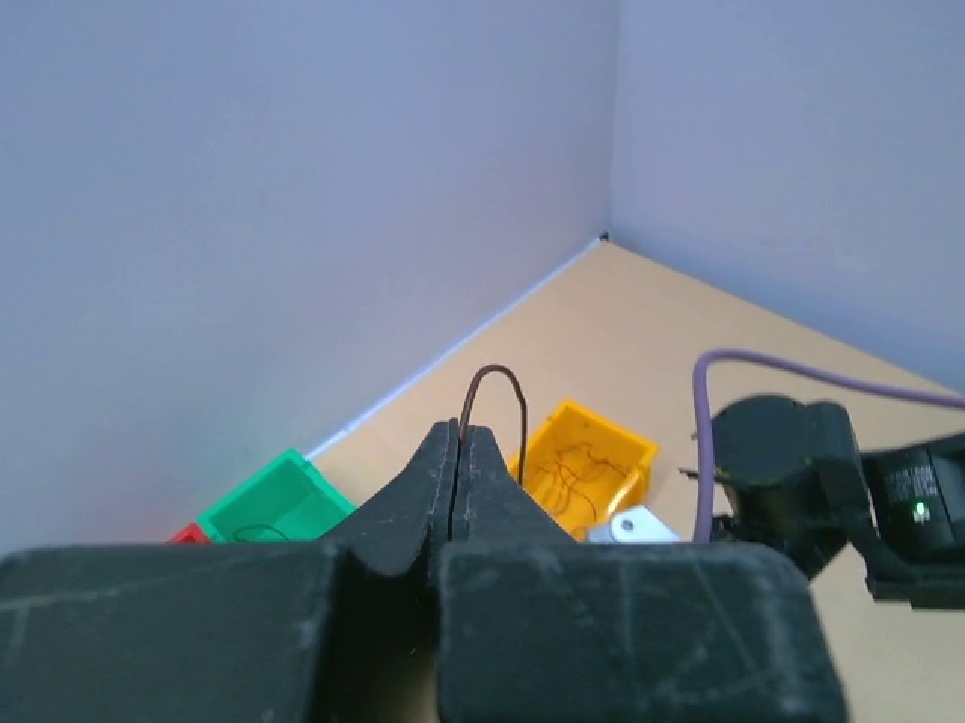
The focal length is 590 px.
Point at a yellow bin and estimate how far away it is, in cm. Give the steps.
Location: (588, 466)
Edges: (528, 445), (639, 502)
Size in the image = sqrt((639 - 528)^2 + (502 - 445)^2) = 125 px
True size ≈ 12.9 cm
Distance from the camera = focal length * true size / size in the image = 590 * 12.9 / 125 = 60.9 cm
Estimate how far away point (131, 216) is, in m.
0.464
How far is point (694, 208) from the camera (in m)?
0.858
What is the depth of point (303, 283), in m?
0.614
